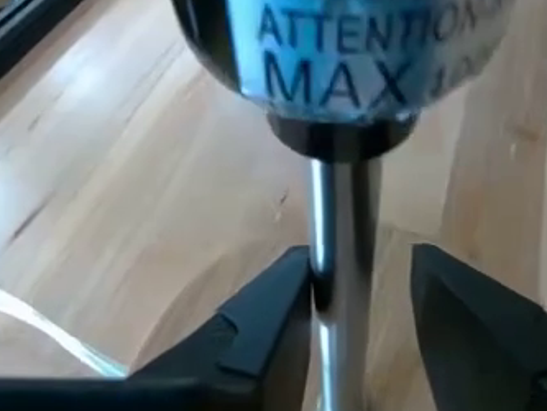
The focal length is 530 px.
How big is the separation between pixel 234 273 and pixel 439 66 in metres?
0.186

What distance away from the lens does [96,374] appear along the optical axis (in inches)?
8.33

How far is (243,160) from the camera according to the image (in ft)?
0.892

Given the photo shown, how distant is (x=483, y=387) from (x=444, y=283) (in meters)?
0.018

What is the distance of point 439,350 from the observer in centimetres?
8.7

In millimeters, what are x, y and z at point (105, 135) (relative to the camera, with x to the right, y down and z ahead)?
(-90, -38, 295)

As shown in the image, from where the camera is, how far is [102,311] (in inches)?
9.00

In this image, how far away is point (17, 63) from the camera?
34.7 centimetres

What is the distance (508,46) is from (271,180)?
17.0cm

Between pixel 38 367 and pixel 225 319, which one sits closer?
pixel 225 319

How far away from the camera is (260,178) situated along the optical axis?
0.264 meters

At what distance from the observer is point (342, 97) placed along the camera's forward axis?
56 millimetres

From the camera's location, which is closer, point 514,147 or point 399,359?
point 399,359

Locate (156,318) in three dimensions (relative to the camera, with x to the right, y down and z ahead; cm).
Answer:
(-4.7, 4.5, 22.3)

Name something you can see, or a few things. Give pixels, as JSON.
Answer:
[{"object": "stem", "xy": [342, 272]}]

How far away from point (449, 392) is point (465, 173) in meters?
0.183

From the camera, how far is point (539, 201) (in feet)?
0.769

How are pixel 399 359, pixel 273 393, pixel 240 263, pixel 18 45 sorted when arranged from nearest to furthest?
pixel 273 393, pixel 399 359, pixel 240 263, pixel 18 45
